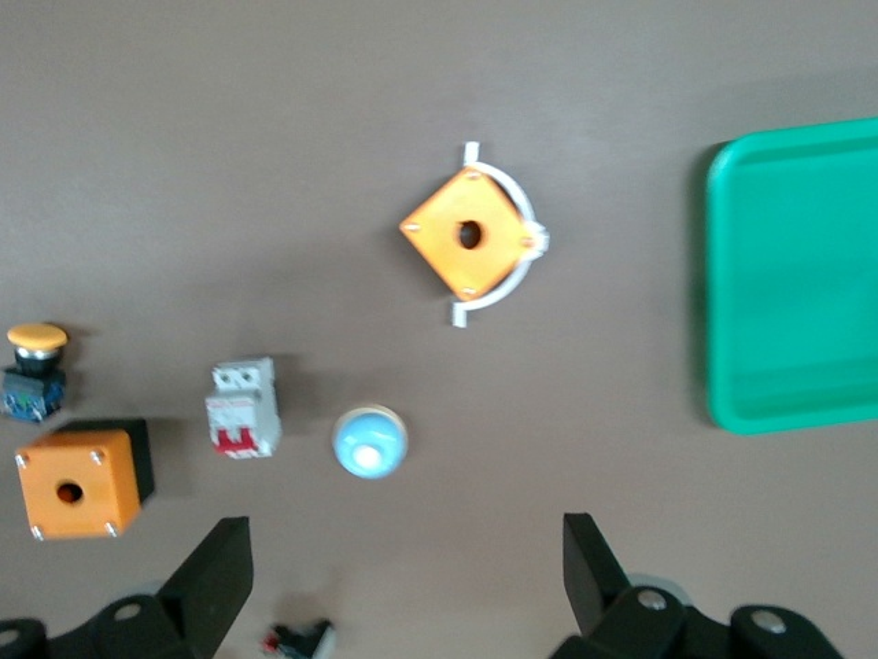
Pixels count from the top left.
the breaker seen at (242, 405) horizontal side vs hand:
Left
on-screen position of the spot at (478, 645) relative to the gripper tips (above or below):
Below
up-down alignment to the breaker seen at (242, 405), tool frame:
2.7 cm down
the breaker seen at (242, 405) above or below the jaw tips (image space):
Above
